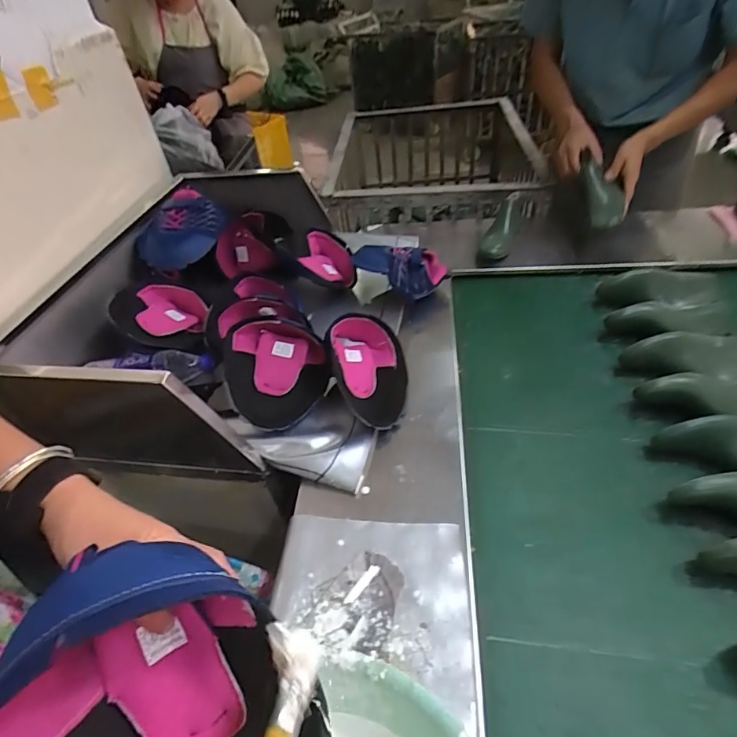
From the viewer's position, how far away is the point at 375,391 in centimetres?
75.4

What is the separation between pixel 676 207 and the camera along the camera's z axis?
1.133 metres

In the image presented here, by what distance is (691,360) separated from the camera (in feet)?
2.305

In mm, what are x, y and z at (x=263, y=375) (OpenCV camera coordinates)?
(-176, 11, 746)

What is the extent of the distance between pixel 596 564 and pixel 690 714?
0.509 ft

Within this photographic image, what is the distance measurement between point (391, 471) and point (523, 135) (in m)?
1.409

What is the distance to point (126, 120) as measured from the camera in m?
0.988

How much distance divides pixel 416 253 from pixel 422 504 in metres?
0.531

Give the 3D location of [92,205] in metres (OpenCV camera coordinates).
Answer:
(-0.546, -0.322, 0.881)

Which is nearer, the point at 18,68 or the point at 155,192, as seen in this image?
the point at 18,68

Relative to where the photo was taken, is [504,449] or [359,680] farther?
[504,449]

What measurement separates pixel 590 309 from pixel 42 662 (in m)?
0.965

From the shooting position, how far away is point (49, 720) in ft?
0.832

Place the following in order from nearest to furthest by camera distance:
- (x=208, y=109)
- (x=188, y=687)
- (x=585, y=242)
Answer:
(x=188, y=687) → (x=585, y=242) → (x=208, y=109)

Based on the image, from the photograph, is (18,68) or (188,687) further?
(18,68)

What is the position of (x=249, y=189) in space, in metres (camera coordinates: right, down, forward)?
(-0.279, -0.419, 1.043)

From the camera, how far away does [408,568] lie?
556mm

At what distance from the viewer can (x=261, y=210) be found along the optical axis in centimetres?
103.5

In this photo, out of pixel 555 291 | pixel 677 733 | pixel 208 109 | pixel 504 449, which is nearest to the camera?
pixel 677 733

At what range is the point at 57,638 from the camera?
0.220m

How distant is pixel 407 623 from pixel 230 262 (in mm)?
827

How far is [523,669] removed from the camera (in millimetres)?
489

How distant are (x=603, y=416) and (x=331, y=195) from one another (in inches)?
33.00
